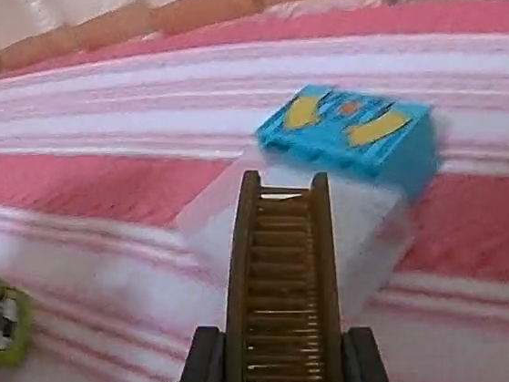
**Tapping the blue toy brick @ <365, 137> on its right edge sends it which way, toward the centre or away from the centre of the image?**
toward the centre

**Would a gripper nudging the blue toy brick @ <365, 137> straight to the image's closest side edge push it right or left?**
right

